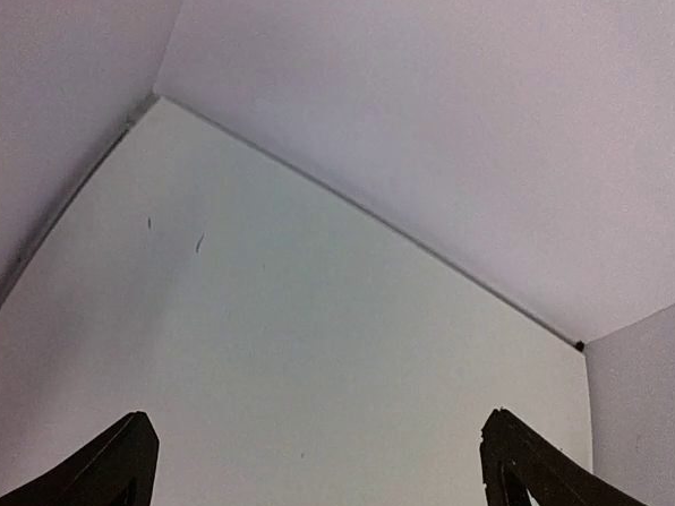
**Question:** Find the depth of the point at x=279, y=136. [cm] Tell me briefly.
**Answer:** 54.3 centimeters from the camera.

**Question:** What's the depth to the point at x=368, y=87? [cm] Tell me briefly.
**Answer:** Approximately 46.5 centimeters.

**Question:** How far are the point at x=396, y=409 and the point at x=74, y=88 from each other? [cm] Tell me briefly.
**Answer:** Estimated: 53.3 centimeters.

